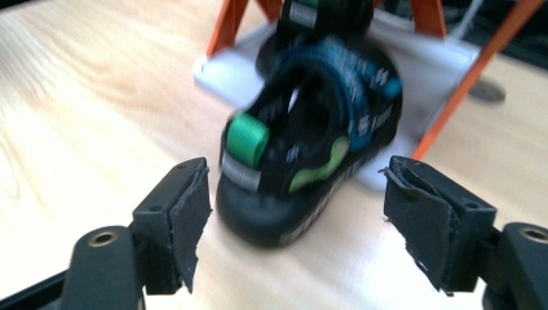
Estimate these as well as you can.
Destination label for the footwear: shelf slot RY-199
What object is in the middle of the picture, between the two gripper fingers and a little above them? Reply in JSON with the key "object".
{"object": "sandal"}
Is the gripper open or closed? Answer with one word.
Open
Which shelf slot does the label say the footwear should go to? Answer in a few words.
Shelf slot RY-199
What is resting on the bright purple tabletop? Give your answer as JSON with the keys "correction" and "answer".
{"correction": "the tabletop is not purple, it is a light wood colour", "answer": "a black sandal and a rack with orange legs"}
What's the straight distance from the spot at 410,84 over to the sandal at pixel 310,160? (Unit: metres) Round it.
Approx. 0.19 m
